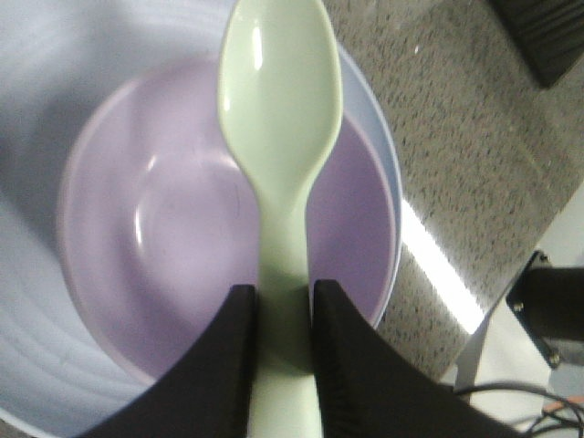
what's the real distance the spoon at (x=280, y=182) to the point at (x=20, y=50)
A) 12.8 cm
B) 25.6 cm
Answer: A) 12.8 cm
Depth reading at the point at (x=212, y=135)?
A) 20.4 cm
B) 11.4 cm
Answer: A) 20.4 cm
What's the camera's distance to the point at (x=558, y=201)?
A) 67.9 cm
B) 260.3 cm
C) 132.9 cm
D) 34.7 cm
Answer: D) 34.7 cm
If I'm looking through this camera, how far away is the point at (x=347, y=377)?
A) 3.7 cm
B) 1.8 cm
C) 7.5 cm
D) 0.9 cm
Answer: C) 7.5 cm
Compare the depth of the point at (x=20, y=50) and the spoon at (x=280, y=182). Which is farther?
A) the point at (x=20, y=50)
B) the spoon at (x=280, y=182)
Answer: A) the point at (x=20, y=50)
Any idea how far the point at (x=212, y=135) is from the point at (x=124, y=206)?
A) 5.0 cm
B) 2.7 cm
Answer: A) 5.0 cm
Tell me how far it is between the point at (x=558, y=201) and the point at (x=501, y=132).
A) 11.4 cm
B) 7.3 cm
C) 28.0 cm
D) 17.9 cm
Answer: B) 7.3 cm
